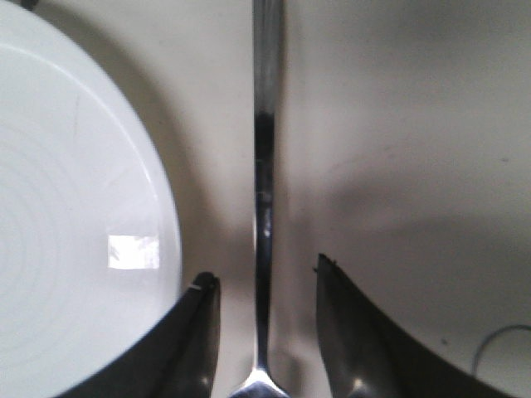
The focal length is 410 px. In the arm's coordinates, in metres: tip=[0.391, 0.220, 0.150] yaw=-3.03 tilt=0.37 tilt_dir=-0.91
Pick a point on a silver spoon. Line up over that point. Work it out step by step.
Silver spoon: at (259, 385)
Going straight down, the gripper lands at: (288, 275)
Error right in the image ≈ -0.010 m
Error up in the image ≈ -0.036 m
Image right, in the arm's axes = (cos(yaw), sin(yaw)) = (cos(-3.03), sin(-3.03)) = (-0.994, -0.111)
Image up, in the arm's axes = (-sin(yaw), cos(yaw)) = (0.111, -0.994)
Move = error right × image right + error up × image up = -0.010 × (-0.994, -0.111) + (-0.036) × (0.111, -0.994) = (0.006, 0.037) m
Target = tip + move = (0.391, 0.220) + (0.006, 0.037) = (0.397, 0.257) m
Length of the move = √(0.006² + 0.037²) = 0.037 m
Lined up before the move (within 0.02 m)? 0.037 ≥ 0.02, so no
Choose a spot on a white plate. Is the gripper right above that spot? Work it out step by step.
White plate: at (91, 249)
Going straight down, the gripper lands at: (288, 275)
Error right in the image ≈ -0.069 m
Error up in the image ≈ 0.010 m
Image right, in the arm's axes = (cos(yaw), sin(yaw)) = (cos(-3.03), sin(-3.03)) = (-0.994, -0.111)
Image up, in the arm's axes = (-sin(yaw), cos(yaw)) = (0.111, -0.994)
Move = error right × image right + error up × image up = -0.069 × (-0.994, -0.111) + 0.010 × (0.111, -0.994) = (0.070, -0.002) m
Target = tip + move = (0.391, 0.220) + (0.070, -0.002) = (0.461, 0.218) m
Length of the move = √(0.070² + (-0.002)²) = 0.070 m
Lined up (within 0.02 m)? 0.070 ≥ 0.02, so no
